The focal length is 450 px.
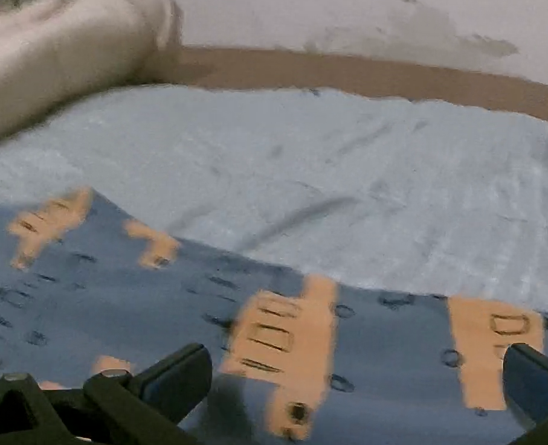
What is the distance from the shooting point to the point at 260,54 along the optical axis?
1.359 meters

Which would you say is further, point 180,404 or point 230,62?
point 230,62

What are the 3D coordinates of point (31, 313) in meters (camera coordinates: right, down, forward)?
(-0.130, 0.045, 0.210)

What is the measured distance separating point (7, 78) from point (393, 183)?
0.554 metres

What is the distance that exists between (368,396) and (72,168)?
14.95 inches

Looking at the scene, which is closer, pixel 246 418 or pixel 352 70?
pixel 246 418

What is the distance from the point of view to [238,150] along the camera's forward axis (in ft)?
1.415

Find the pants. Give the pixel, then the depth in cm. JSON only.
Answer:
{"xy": [99, 306], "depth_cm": 21.4}

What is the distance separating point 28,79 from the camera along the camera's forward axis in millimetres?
585

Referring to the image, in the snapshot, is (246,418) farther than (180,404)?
Yes

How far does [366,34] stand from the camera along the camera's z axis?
1310 millimetres

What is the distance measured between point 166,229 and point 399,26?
1.201m

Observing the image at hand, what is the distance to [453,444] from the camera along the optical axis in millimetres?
132

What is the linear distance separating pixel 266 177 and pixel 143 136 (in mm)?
202

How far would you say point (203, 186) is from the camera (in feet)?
1.184

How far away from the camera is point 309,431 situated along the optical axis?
0.145 metres

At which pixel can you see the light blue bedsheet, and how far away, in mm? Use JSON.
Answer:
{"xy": [413, 185], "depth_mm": 334}

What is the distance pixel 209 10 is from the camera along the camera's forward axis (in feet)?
5.167

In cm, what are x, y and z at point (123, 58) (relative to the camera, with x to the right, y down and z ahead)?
(-30.7, -31.8, 81.9)
